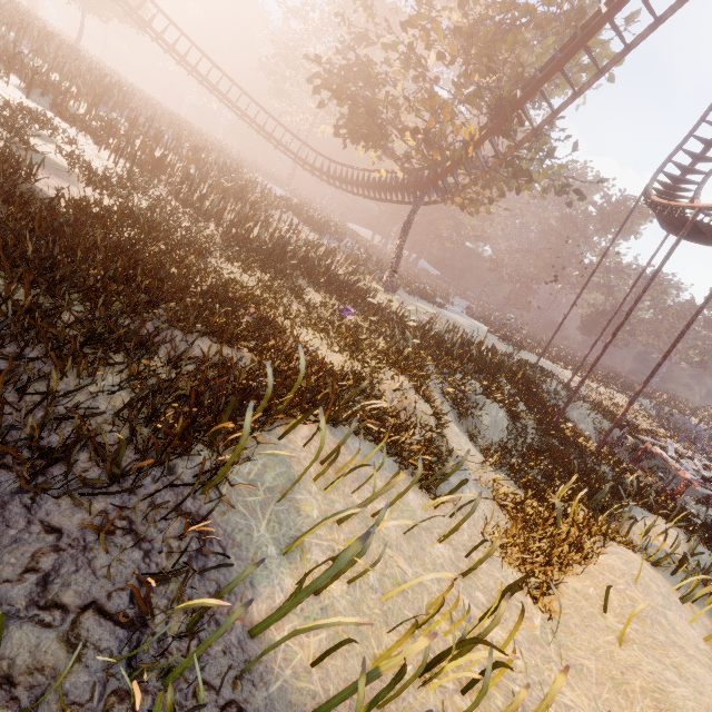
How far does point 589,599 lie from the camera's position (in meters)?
6.40

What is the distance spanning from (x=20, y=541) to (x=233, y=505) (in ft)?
4.50

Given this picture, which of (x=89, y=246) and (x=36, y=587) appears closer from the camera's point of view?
(x=36, y=587)

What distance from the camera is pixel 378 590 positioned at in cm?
412

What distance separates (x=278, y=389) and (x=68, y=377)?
2.36 m

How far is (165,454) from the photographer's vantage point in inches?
132

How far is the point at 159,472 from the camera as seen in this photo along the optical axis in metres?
3.15

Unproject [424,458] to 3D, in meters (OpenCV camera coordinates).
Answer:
(1.42, 2.14, 7.41)

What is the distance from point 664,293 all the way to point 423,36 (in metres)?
73.9

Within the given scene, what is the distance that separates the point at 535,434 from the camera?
511 inches

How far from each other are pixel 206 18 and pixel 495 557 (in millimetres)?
100539

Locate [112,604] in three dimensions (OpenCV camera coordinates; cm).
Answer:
(-149, 152, 218)

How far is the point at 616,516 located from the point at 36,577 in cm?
1322

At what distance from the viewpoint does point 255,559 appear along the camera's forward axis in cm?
308

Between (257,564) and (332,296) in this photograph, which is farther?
(332,296)

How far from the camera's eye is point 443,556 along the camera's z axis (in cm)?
577

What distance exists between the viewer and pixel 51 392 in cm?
288

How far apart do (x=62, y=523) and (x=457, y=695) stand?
418 cm

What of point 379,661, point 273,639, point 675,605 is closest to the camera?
point 273,639

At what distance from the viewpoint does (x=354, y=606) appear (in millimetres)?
3604

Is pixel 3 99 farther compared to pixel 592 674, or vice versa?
pixel 3 99

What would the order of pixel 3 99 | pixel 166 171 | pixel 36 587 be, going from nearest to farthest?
pixel 36 587, pixel 3 99, pixel 166 171

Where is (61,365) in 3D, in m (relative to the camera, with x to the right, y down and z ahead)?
(-2.77, 0.09, 3.36)
